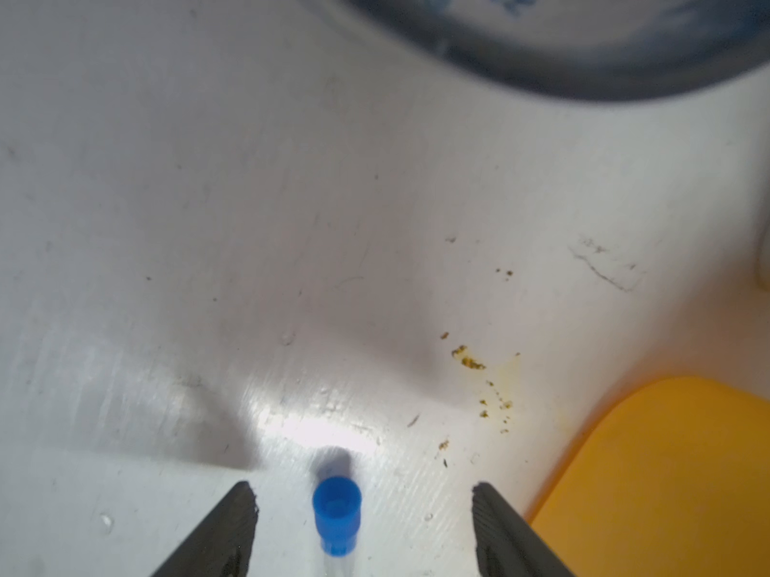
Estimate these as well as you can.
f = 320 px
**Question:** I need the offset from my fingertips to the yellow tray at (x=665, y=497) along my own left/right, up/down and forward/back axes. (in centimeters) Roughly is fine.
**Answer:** 11 cm right / 1 cm down / 1 cm forward

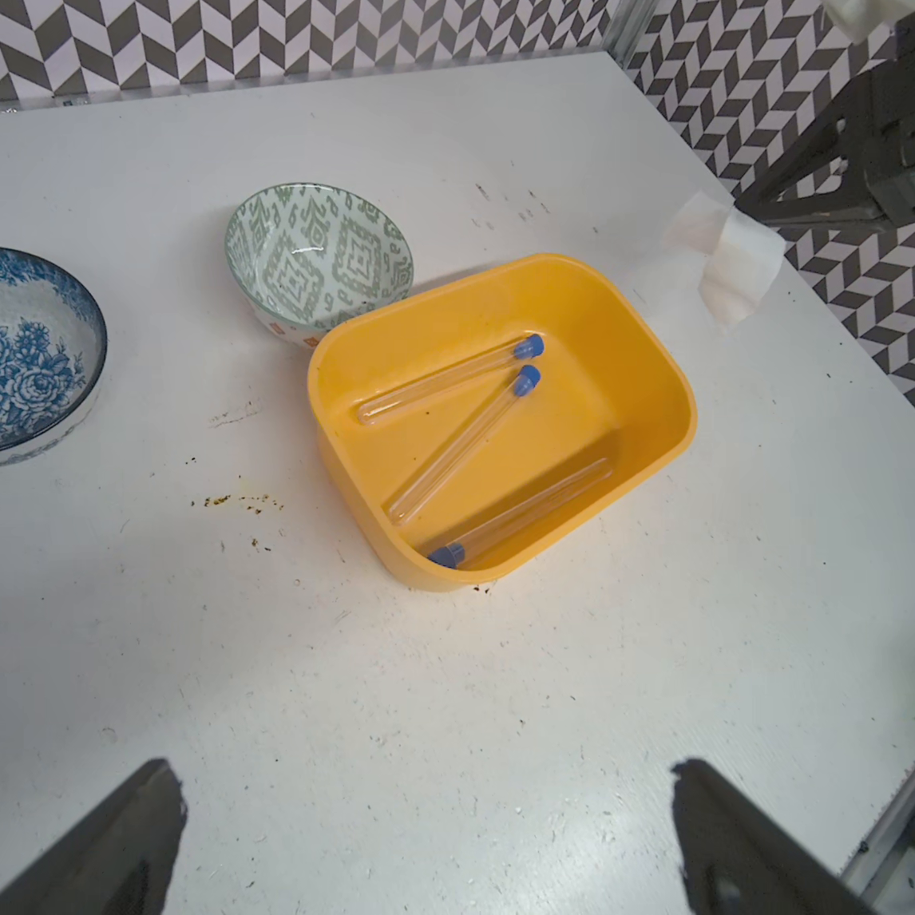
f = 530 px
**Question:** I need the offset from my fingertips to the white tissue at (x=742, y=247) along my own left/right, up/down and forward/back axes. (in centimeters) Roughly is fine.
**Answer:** 22 cm right / 5 cm up / 30 cm forward

